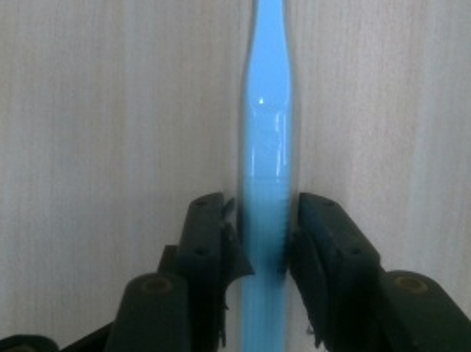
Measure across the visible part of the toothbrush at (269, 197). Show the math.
Actual size ≈ 1.1 cm
Edges: (241, 197), (289, 198)
Size in the image = √((289 - 241)² + (198 - 197)²) = 48 px
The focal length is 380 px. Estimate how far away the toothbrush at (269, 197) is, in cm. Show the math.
Distance from the camera = focal length × actual size / size in the image = 380 × 1.1 / 48 = 8.7 cm
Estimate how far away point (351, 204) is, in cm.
10.9
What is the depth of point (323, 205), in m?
0.09
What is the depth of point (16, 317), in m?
0.12
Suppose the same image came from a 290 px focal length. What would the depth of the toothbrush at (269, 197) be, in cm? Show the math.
Distance from the camera = focal length × actual size / size in the image = 290 × 1.1 / 48 = 6.6 cm
